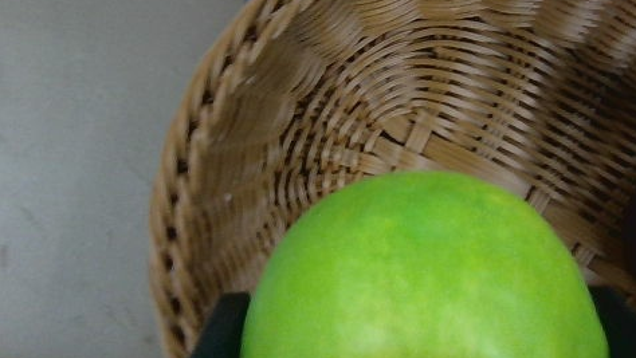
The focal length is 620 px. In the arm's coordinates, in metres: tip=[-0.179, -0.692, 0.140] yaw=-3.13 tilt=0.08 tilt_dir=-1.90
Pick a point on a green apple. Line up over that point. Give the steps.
Green apple: at (421, 288)
Where the gripper would land: (412, 311)
Offset right in the image ~ -0.001 m
Offset up in the image ~ 0.018 m
Image right, in the arm's axes = (cos(yaw), sin(yaw)) = (cos(-3.13), sin(-3.13)) = (-1.000, -0.012)
Image up, in the arm's axes = (-sin(yaw), cos(yaw)) = (0.012, -1.000)
Move = offset right * image right + offset up * image up = -0.001 * (-1.000, -0.012) + 0.018 * (0.012, -1.000) = (0.001, -0.018) m
Target = tip + move = (-0.179, -0.692) + (0.001, -0.018) = (-0.178, -0.710) m
Length of the move = sqrt(0.001**2 + (-0.018)**2) = 0.018 m
Lined up before moving (within 0.02 m)? 0.018 < 0.02, so yes
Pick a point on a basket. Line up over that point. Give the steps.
Basket: at (519, 43)
Where the gripper would land: (412, 311)
Offset right in the image ~ 0.061 m
Offset up in the image ~ 0.072 m
Image right, in the arm's axes = (cos(yaw), sin(yaw)) = (cos(-3.13), sin(-3.13)) = (-1.000, -0.012)
Image up, in the arm's axes = (-sin(yaw), cos(yaw)) = (0.012, -1.000)
Move = offset right * image right + offset up * image up = 0.061 * (-1.000, -0.012) + 0.072 * (0.012, -1.000) = (-0.060, -0.073) m
Target = tip + move = (-0.179, -0.692) + (-0.060, -0.073) = (-0.239, -0.765) m
Length of the move = sqrt((-0.060)**2 + (-0.073)**2) = 0.094 m
Lined up before moving (within 0.02 m)? 0.094 >= 0.02, so no
